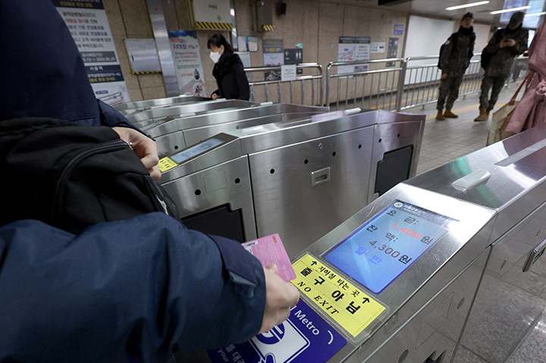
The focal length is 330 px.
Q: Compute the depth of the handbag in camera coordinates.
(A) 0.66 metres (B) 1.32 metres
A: B
